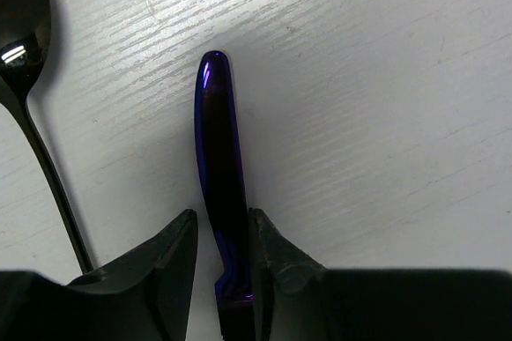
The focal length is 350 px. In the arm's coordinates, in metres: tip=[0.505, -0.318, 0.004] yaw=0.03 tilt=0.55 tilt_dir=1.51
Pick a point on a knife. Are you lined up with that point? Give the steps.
Knife: pixel (218, 158)
Going straight down, the gripper lands at: (222, 215)
Offset right in the image ≈ -0.001 m
Offset up in the image ≈ 0.027 m
Image right, in the arm's axes = (cos(yaw), sin(yaw)) = (cos(0.03), sin(0.03)) = (1.000, 0.030)
Image up, in the arm's axes = (-sin(yaw), cos(yaw)) = (-0.030, 1.000)
Move = offset right * image right + offset up * image up = -0.001 * (1.000, 0.030) + 0.027 * (-0.030, 1.000) = (-0.002, 0.027) m
New position = tip + move = (0.505, -0.318) + (-0.002, 0.027) = (0.503, -0.291) m
Length of the move = sqrt((-0.002)^2 + 0.027^2) = 0.027 m
Lined up (within 0.02 m)? 0.027 >= 0.02, so no
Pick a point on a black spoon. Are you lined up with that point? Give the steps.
Black spoon: pixel (5, 17)
Going straight down, the gripper lands at: (222, 215)
Offset right in the image ≈ -0.071 m
Offset up in the image ≈ 0.078 m
Image right, in the arm's axes = (cos(yaw), sin(yaw)) = (cos(0.03), sin(0.03)) = (1.000, 0.030)
Image up, in the arm's axes = (-sin(yaw), cos(yaw)) = (-0.030, 1.000)
Move = offset right * image right + offset up * image up = -0.071 * (1.000, 0.030) + 0.078 * (-0.030, 1.000) = (-0.073, 0.076) m
New position = tip + move = (0.505, -0.318) + (-0.073, 0.076) = (0.432, -0.242) m
Length of the move = sqrt((-0.073)^2 + 0.076^2) = 0.105 m
Lined up (within 0.02 m)? 0.105 >= 0.02, so no
